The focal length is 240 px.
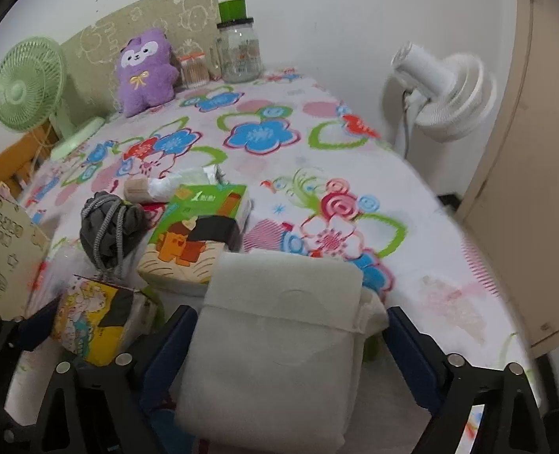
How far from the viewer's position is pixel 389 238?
14.6cm

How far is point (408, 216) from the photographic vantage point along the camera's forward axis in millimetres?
157

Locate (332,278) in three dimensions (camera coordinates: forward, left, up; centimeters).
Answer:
(10.1, -2.2, -2.2)

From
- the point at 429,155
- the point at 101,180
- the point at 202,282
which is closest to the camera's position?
the point at 202,282

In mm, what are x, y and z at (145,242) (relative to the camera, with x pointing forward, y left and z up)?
(164, 102, -10)

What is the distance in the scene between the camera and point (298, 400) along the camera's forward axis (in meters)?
0.071

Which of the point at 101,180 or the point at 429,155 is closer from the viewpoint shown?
the point at 101,180

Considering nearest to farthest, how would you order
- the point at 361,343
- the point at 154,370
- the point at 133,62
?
the point at 154,370 → the point at 361,343 → the point at 133,62

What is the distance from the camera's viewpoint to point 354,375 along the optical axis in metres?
0.080

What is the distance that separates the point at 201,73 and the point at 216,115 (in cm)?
24.9

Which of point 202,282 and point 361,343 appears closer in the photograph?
point 361,343

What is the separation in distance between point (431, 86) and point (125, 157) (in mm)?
650

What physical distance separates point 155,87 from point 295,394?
1.767 ft

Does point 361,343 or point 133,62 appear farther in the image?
point 133,62

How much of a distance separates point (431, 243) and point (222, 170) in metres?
0.181

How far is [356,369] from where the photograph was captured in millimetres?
82

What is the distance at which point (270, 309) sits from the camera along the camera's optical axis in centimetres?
9.4

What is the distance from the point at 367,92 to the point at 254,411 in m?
0.774

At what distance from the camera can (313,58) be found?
1.724 ft

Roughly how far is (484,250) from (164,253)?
1.340 m

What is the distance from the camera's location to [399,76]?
0.474 metres

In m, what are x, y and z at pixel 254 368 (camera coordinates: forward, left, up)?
(0.080, 0.010, -0.053)

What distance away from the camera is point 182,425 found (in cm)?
6.9
